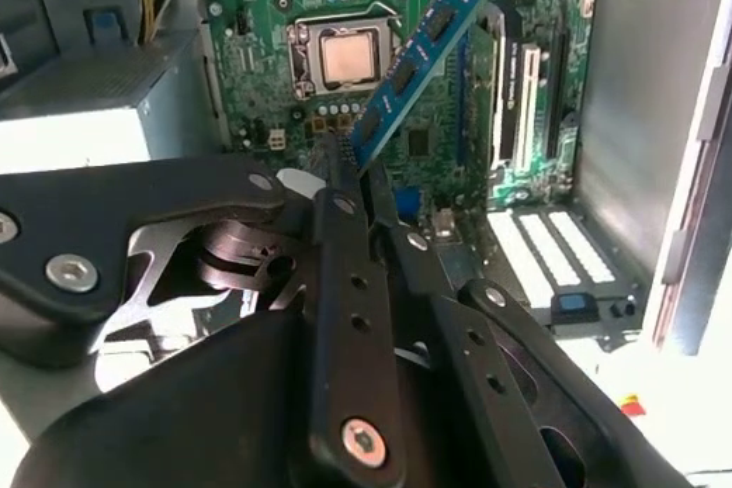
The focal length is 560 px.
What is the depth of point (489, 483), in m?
0.070
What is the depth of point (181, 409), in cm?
6.8
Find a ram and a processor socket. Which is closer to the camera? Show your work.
Ram: pixel (437, 20), depth ≈ 15.9 cm
Processor socket: pixel (343, 58), depth ≈ 36.1 cm
Comparison: 15.9 < 36.1
Closer: ram
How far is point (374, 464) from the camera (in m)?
0.064
